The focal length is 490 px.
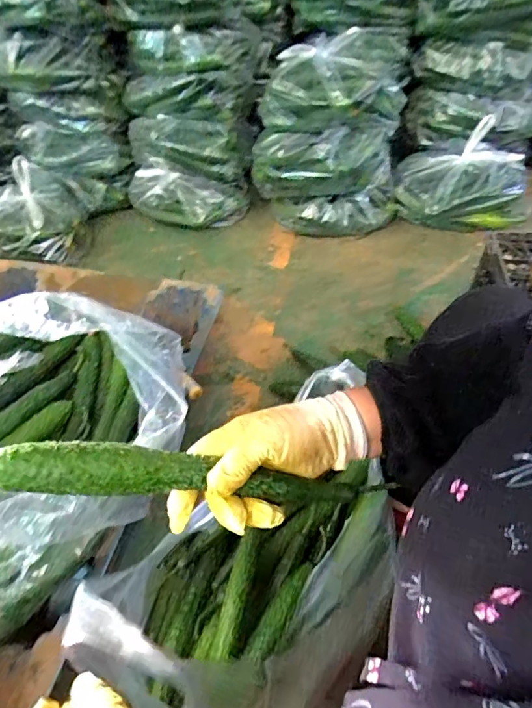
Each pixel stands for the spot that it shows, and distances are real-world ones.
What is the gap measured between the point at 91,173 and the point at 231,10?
0.58m

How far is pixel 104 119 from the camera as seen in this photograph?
4.662 feet

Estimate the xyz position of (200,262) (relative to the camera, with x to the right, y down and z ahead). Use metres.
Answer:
(-0.186, -0.262, 1.385)

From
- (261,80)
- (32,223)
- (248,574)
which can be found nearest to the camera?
(248,574)

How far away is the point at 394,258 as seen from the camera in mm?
1351

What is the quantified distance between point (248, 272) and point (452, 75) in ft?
2.64

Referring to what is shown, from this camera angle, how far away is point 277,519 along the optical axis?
14.56 inches

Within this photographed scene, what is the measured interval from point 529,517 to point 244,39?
1413 mm

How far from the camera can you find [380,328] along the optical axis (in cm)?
116.7

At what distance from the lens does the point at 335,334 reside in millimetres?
1156

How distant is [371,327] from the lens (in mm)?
1174

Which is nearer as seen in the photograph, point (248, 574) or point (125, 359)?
point (248, 574)

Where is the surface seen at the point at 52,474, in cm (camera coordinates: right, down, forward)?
(-14.3, 8.1, 32.4)

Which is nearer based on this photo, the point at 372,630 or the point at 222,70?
the point at 372,630

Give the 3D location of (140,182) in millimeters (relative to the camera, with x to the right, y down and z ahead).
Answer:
(-388, -530, 1498)

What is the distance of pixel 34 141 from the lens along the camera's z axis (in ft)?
4.68

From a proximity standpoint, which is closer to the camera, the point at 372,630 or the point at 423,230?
the point at 372,630

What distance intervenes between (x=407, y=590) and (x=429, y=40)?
152.6cm

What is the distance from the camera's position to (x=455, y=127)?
143.1cm

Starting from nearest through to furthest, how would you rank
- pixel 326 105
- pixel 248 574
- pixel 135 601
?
pixel 135 601 → pixel 248 574 → pixel 326 105

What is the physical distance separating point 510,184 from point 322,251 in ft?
1.75

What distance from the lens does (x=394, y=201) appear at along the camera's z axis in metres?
1.41

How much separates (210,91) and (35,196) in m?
0.56
